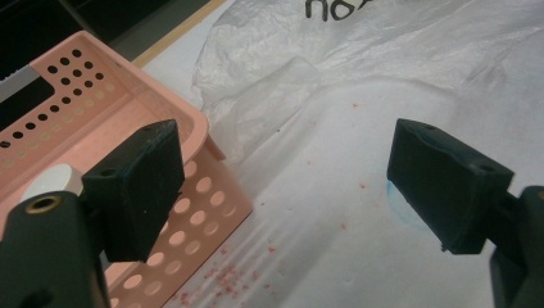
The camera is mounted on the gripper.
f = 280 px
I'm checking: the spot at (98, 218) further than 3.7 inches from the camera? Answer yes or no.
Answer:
no
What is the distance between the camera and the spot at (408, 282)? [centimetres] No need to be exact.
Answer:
14 centimetres
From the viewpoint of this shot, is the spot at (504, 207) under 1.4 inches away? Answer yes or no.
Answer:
no
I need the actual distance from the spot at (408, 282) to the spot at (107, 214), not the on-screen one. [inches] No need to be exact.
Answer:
5 inches
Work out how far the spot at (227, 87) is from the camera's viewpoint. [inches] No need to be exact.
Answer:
11 inches
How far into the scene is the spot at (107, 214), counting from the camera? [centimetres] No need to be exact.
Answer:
7 centimetres
